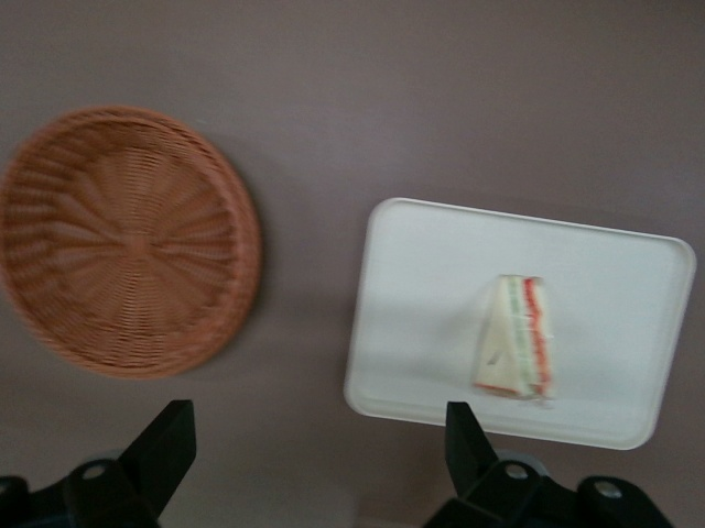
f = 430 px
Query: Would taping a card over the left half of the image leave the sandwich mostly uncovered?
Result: yes
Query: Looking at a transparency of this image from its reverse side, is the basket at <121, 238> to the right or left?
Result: right
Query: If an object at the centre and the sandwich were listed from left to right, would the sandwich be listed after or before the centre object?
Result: after
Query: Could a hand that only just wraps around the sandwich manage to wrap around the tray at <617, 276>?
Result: no
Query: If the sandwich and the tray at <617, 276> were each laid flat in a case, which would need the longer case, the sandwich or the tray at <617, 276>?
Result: the tray
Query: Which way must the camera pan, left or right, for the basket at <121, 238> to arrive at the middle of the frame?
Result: left
